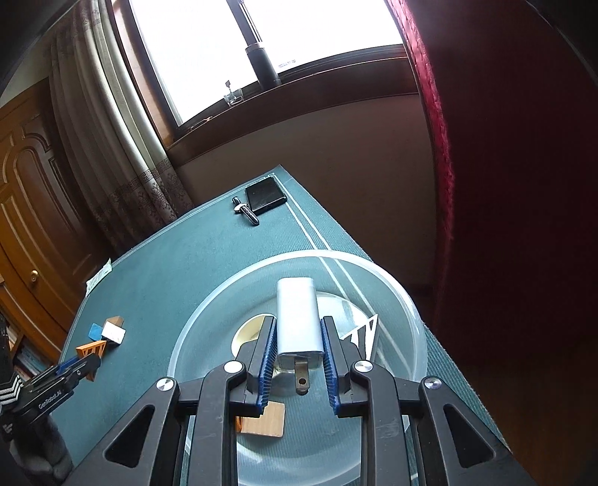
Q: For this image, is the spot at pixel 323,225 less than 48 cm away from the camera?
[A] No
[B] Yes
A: [B]
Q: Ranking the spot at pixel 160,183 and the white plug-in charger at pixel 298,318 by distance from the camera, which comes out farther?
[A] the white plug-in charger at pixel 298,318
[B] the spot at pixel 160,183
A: [B]
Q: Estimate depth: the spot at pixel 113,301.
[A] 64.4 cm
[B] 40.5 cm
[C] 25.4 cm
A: [B]
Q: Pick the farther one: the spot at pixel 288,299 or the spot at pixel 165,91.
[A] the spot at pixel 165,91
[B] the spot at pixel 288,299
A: [A]
